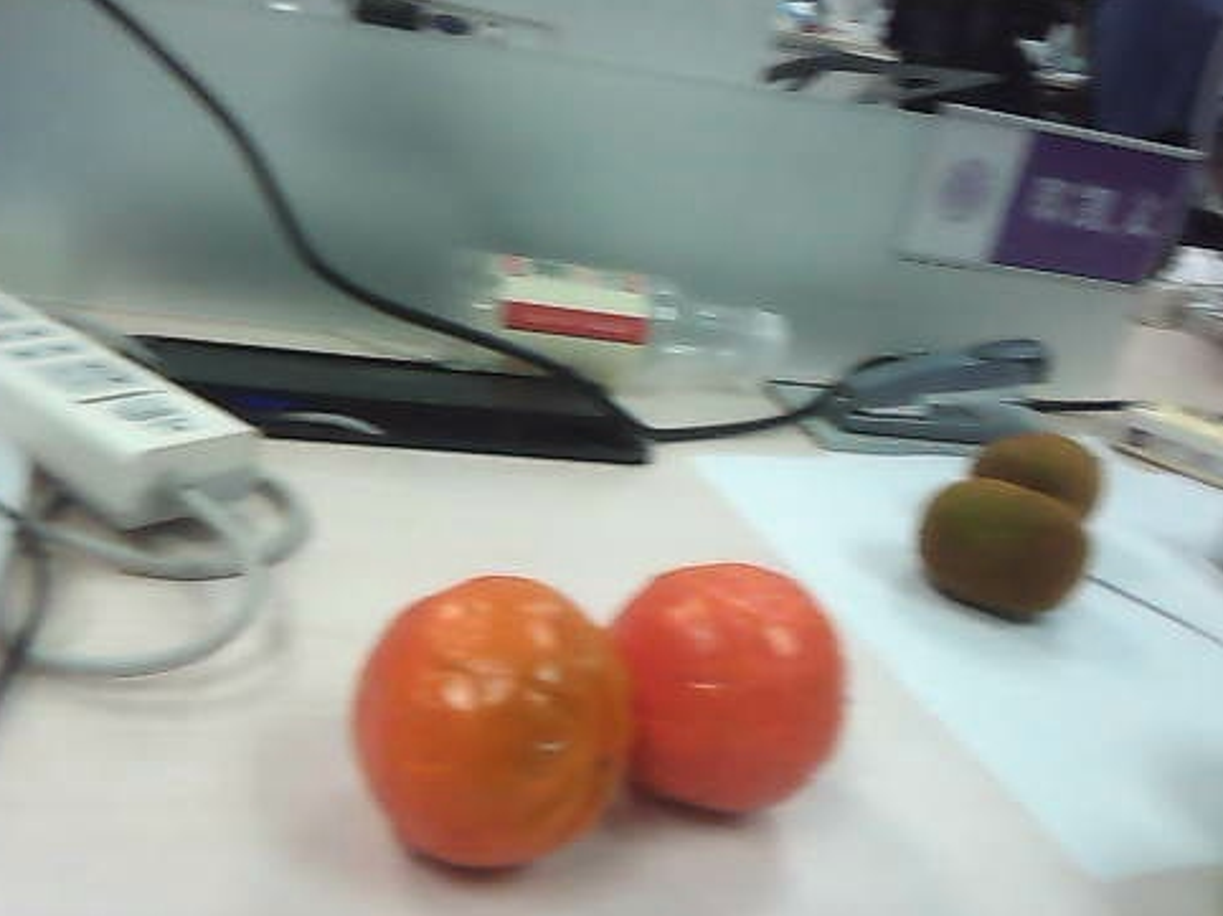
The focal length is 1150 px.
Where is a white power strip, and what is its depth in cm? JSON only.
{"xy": [100, 419], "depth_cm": 42.4}
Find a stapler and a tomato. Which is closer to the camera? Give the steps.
Stapler: pixel (884, 407), depth ≈ 66.1 cm
Tomato: pixel (496, 729), depth ≈ 28.2 cm
Depths: 28.2 < 66.1
Closer to the camera: tomato
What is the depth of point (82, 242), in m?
0.620
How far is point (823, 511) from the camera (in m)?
0.568
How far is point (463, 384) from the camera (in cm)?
59.8
